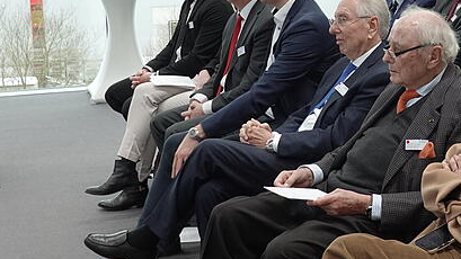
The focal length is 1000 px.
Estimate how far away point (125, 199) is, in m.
5.154
